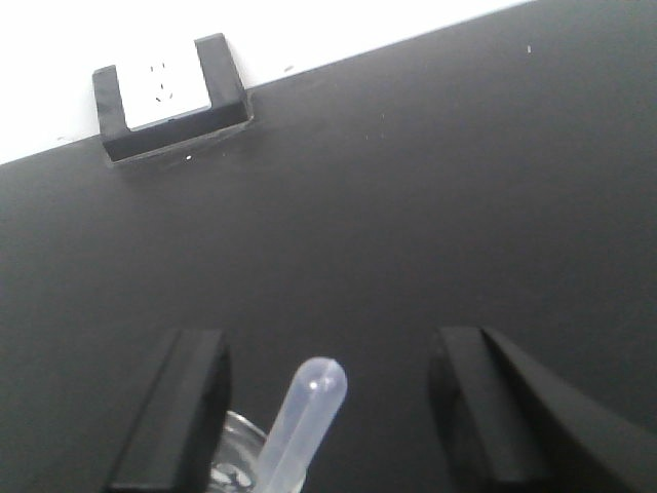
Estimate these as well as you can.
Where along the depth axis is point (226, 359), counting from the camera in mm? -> 108 mm.
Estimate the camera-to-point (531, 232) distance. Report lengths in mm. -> 308 mm.
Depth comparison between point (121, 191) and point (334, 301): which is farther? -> Point (121, 191).
